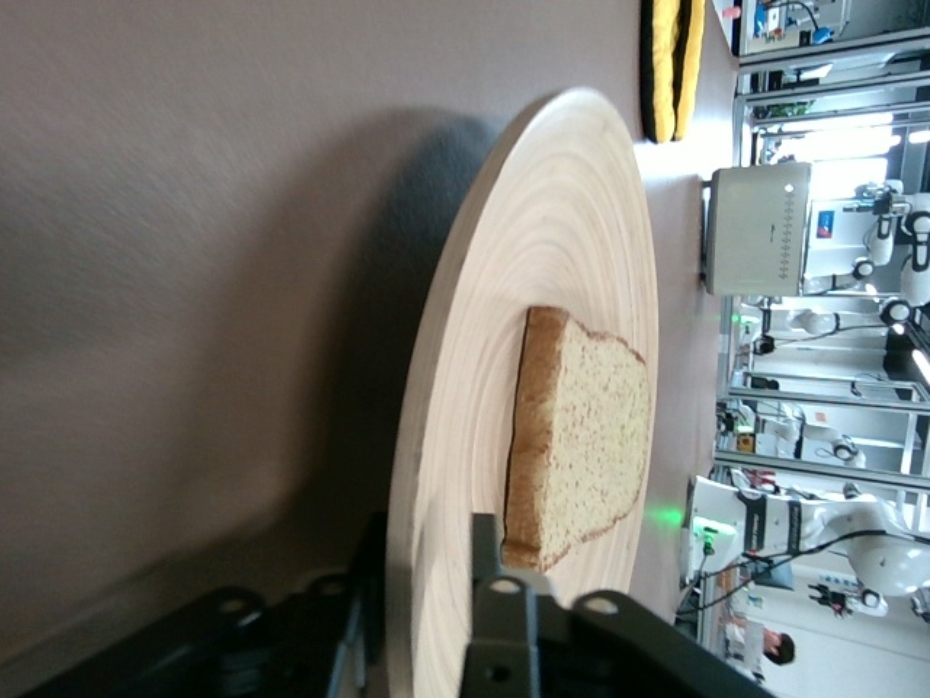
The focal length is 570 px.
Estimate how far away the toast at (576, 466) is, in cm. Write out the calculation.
Real size ~ 10.9 cm
Edge pixels: (566, 556), (592, 332)
Apparent size = sqrt((592 - 566)**2 + (556 - 332)**2) = 226 px
Distance from the camera = focal length * real size / apparent size = 570 * 10.9 / 226 = 27.5 cm
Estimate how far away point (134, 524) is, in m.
0.119
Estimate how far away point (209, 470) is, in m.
0.135
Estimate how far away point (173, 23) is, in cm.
12.1
